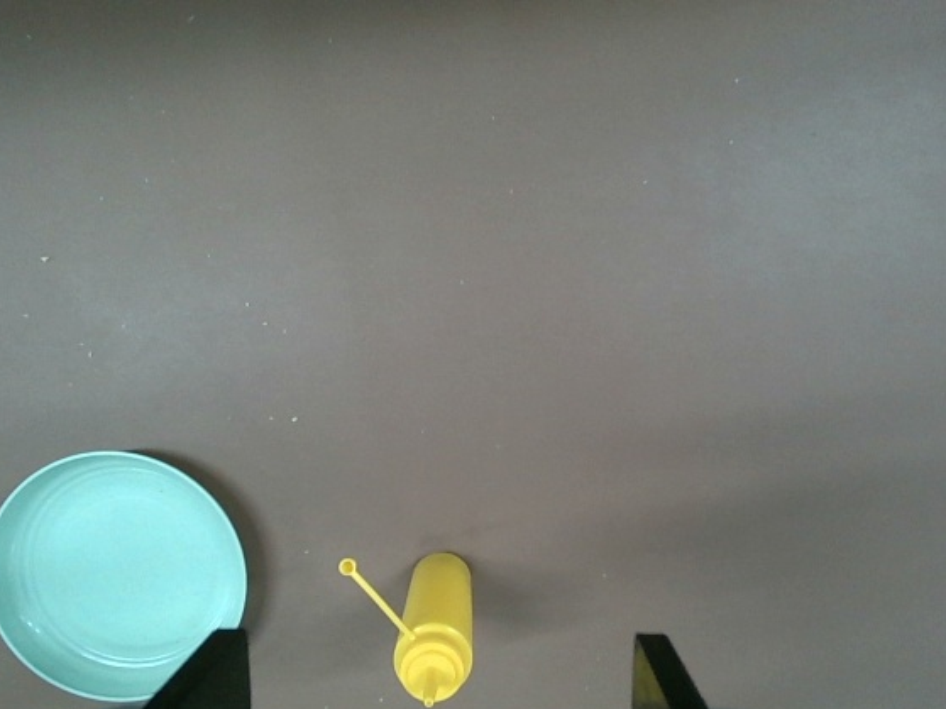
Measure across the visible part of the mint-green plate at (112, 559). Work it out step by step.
Actual size ~ 19.3 cm
Edge pixels: (13, 648), (206, 492)
Size in pixels = sqrt((206 - 13)**2 + (648 - 492)**2) = 248 px
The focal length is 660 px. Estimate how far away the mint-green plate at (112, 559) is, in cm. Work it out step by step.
Distance = focal length * actual size / size in pixels = 660 * 19.3 / 248 = 51.4 cm
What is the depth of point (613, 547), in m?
0.53
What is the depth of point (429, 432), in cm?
51.8
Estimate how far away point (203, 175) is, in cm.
49.5
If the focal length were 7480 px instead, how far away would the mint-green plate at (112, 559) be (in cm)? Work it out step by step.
Distance = focal length * actual size / size in pixels = 7480 * 19.3 / 248 = 582.1 cm
